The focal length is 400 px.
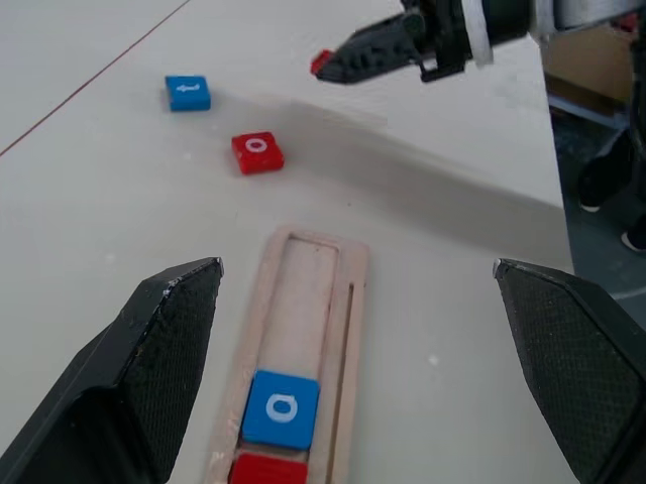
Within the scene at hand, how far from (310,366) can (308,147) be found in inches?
6.20

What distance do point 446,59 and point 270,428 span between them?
0.756 ft

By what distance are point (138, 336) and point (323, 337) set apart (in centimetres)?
14.8

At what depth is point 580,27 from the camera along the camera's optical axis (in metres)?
0.220

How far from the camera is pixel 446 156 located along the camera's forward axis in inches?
12.42

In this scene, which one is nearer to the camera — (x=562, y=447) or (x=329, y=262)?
(x=562, y=447)

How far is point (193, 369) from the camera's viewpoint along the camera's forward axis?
0.081 meters

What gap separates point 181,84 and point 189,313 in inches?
10.20

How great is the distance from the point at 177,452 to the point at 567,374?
0.074m

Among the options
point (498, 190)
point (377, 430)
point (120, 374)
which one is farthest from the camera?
point (498, 190)

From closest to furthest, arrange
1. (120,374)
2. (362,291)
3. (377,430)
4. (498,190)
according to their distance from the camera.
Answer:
(120,374), (377,430), (362,291), (498,190)

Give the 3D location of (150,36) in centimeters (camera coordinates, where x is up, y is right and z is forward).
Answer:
(17.4, -14.4, 32.9)

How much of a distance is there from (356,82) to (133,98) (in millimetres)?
160

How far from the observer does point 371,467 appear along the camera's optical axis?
17.6 cm

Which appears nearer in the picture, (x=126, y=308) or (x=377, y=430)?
(x=126, y=308)

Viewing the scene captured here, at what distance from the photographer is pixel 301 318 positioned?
8.15 inches

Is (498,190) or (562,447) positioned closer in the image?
(562,447)

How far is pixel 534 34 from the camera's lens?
0.230 metres

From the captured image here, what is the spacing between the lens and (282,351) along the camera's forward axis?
0.642 ft

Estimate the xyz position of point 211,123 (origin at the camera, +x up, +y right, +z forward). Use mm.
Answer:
(86, -79, 282)

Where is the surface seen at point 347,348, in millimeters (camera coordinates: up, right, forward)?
(-53, 13, 203)

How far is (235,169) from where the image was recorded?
10.23 inches

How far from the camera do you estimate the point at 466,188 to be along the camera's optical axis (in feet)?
0.983
